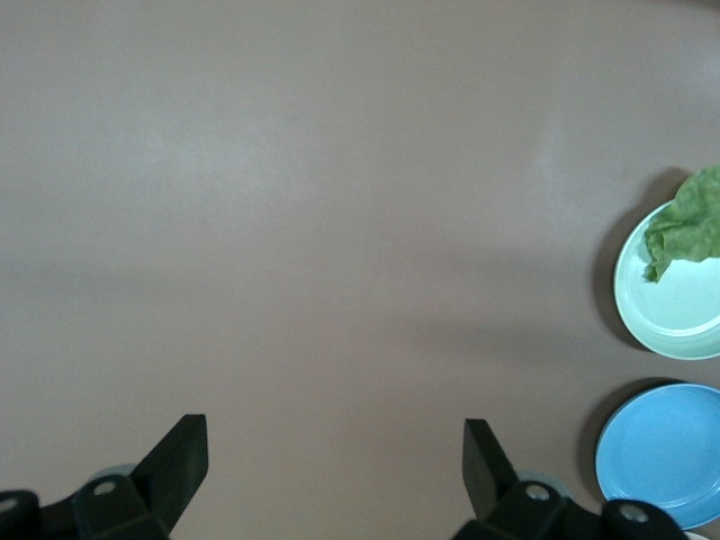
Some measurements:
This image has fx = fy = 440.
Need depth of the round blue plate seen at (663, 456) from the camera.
It's roughly 55.1 centimeters from the lens.

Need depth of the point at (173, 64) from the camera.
It's roughly 49.5 centimeters from the lens.

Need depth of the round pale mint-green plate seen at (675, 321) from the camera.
It's roughly 53.1 centimeters from the lens.

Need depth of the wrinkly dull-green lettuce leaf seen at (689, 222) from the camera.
It's roughly 50.0 centimeters from the lens.

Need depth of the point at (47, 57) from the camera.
It's roughly 49.5 centimeters from the lens.

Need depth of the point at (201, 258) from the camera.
It's roughly 52.9 centimeters from the lens.

